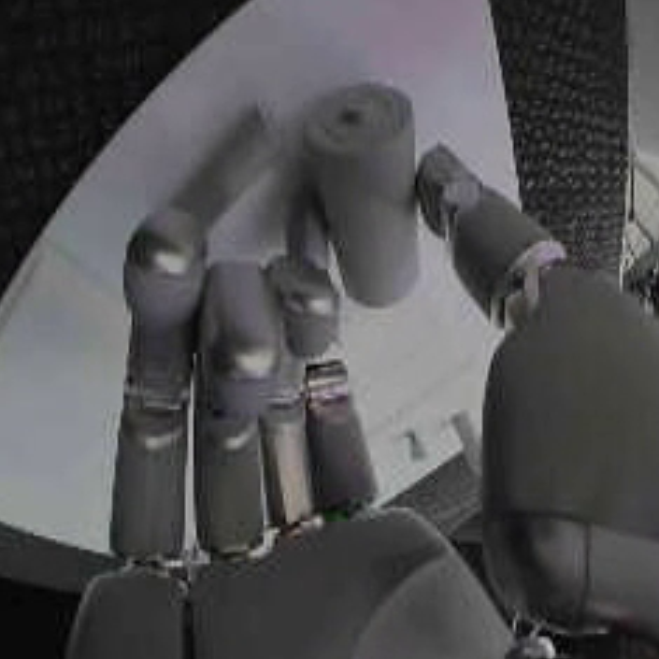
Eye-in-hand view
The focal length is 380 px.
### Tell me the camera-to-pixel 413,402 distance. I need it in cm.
About 27.8 cm.

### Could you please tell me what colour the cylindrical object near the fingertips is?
The cylindrical object is grey.

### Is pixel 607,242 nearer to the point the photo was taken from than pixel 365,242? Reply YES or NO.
NO.

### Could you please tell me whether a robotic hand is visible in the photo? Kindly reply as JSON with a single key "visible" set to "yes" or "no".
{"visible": "yes"}

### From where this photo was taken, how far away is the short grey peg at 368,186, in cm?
About 11.8 cm.

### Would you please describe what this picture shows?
A grey robotic hand with jointed fingers reaches around a small grey cylindrical object above a pale surface.

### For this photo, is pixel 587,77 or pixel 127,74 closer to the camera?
Pixel 127,74.

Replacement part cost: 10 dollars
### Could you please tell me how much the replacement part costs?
10 dollars

